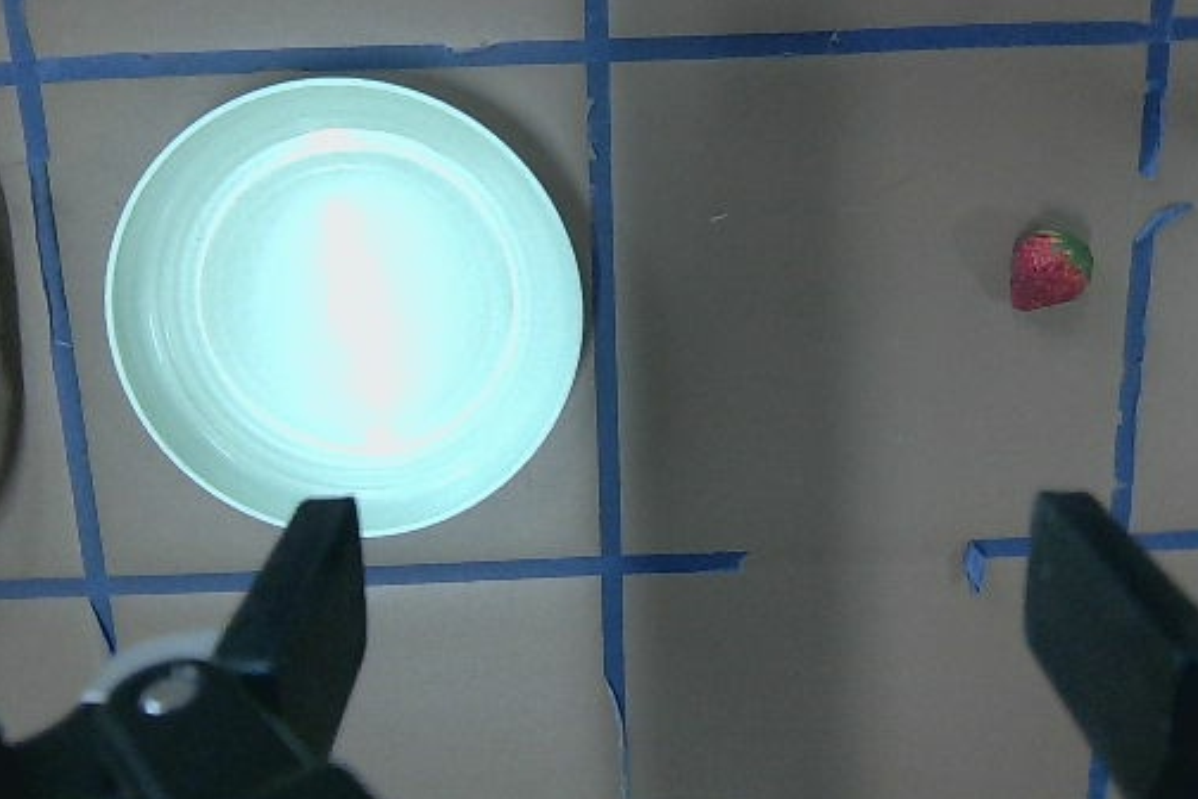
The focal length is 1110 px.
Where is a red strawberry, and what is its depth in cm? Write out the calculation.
Pixel: (1051, 262)
Endpoints: (1051, 229), (1051, 305)
Size in pixels = 305 − 229 = 76 px
Physical size ≈ 3.2 cm
Distance = focal length × physical size / size in pixels = 1110 × 3.2 / 76 = 46.7 cm
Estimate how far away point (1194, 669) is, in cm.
10.7
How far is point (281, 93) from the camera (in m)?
0.451
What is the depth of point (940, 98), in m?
0.474
